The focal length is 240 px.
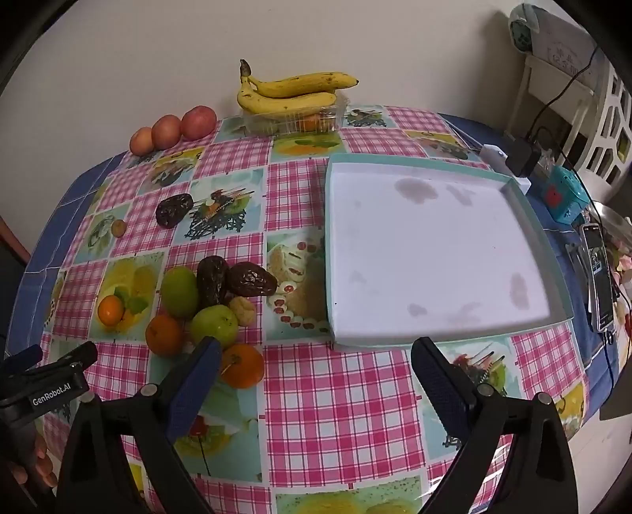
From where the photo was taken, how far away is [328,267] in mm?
198

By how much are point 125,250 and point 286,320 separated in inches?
10.12

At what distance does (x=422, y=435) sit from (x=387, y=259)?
0.546ft

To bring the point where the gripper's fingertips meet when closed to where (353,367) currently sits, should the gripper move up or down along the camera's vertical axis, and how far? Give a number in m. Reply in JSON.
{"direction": "down", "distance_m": 0.042}

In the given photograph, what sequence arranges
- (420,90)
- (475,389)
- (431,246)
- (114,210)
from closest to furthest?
(475,389), (431,246), (114,210), (420,90)

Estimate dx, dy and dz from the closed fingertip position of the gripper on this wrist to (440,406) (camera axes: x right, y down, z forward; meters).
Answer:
(0.046, 0.014, -0.057)

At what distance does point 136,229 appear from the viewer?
0.28 meters

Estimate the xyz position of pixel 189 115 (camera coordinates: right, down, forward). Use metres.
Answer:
(-0.252, -0.314, 0.366)

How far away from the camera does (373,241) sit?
24.3cm

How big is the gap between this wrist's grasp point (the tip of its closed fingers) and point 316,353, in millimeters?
71

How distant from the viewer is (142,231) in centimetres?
27.9

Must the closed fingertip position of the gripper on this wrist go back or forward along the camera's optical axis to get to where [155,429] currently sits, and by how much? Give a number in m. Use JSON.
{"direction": "back", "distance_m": 0.083}

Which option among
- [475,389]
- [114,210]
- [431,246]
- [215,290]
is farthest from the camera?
[114,210]

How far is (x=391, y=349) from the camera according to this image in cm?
18.9

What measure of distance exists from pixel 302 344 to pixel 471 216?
0.839 feet

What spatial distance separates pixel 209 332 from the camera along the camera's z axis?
16.8 centimetres

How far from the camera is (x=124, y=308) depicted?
0.22 meters

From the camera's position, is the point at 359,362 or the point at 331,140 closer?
the point at 359,362

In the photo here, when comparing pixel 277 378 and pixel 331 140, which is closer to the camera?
pixel 277 378

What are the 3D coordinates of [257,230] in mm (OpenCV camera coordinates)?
(-64, -46, 262)

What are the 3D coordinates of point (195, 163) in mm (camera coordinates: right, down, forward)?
(-203, -183, 346)

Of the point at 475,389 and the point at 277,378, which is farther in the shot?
the point at 277,378

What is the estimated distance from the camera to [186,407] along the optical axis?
0.216 ft

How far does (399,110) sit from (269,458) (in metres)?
0.62

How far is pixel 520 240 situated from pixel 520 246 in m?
0.01

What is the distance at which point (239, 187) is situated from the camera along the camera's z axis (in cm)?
30.3

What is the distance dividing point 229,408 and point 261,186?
261 millimetres
